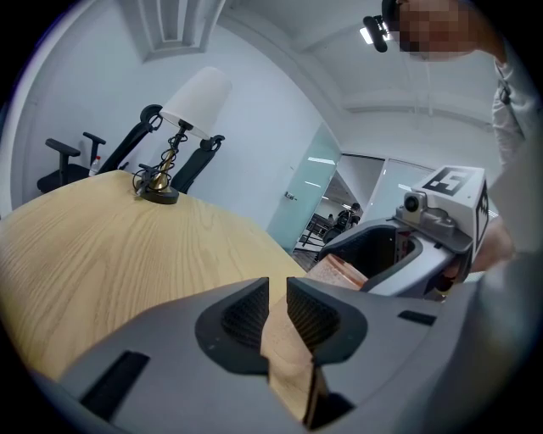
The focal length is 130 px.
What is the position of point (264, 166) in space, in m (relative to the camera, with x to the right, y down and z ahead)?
(-0.115, -0.638, 1.611)

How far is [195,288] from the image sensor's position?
0.132 m

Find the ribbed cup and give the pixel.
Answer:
(341, 274)

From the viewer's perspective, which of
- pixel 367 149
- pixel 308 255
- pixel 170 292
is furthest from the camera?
pixel 308 255

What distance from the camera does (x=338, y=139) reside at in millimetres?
2221

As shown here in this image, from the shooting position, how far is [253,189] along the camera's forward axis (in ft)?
5.406

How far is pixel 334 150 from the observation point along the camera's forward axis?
2.157m

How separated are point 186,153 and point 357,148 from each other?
107.01 inches

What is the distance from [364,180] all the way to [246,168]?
8.717 ft

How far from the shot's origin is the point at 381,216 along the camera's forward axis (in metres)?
1.516

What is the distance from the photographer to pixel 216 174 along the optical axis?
1339 millimetres

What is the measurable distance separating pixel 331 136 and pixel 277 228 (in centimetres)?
192.8

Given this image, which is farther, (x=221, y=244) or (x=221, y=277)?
(x=221, y=244)

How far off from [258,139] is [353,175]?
2.361 meters

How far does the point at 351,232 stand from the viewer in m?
0.144

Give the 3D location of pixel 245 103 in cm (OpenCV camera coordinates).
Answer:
(-31.4, -127.7, 117.4)

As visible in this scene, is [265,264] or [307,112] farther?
[307,112]

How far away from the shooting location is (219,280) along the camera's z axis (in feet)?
0.546
